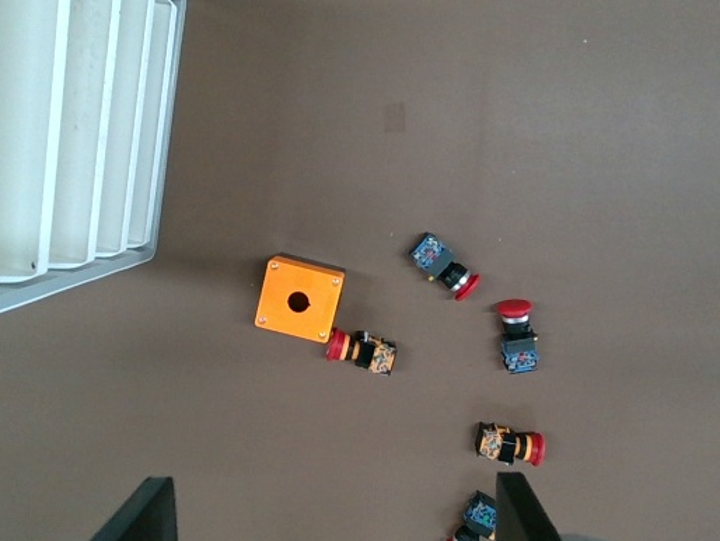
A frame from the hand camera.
(1) What's the depth of the spot at column 83, row 143 in this frame? Give it in cm.
Solution: About 43.4 cm.
(2) Depth to the spot at column 511, row 32, please. Give it in cm.
Solution: About 56.4 cm.
(3) Please tell me the depth of the red push buttons @ column 479, row 516 as seen from the camera. Give it in cm.
Solution: About 63.0 cm.
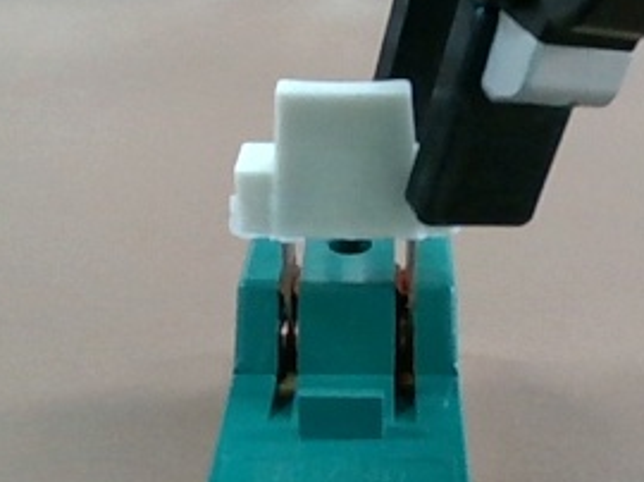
(4) What's the depth of the spot at column 220, row 208 in this frame? Give it in cm.
Solution: About 30.4 cm.
(5) Depth to the spot at column 3, row 182, please. Give it in cm.
Solution: About 32.4 cm.
(6) Please tell me the depth of the spot at column 609, row 168 as seen from the camera. Give it in cm.
Solution: About 33.0 cm.
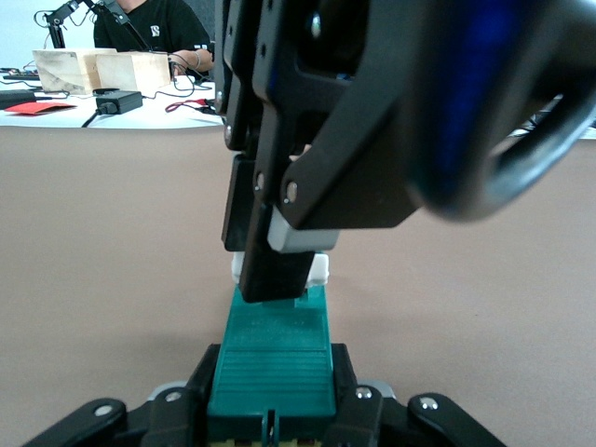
(7) What's the depth of the black shirt @ column 154, row 28 in this frame? Give it in cm.
Solution: About 156.2 cm.
(8) Depth to the spot at column 22, row 236, please. Give it in cm.
Solution: About 26.7 cm.
(9) Please tell me the depth of the spot at column 171, row 88 as seen from the camera. Give it in cm.
Solution: About 98.2 cm.
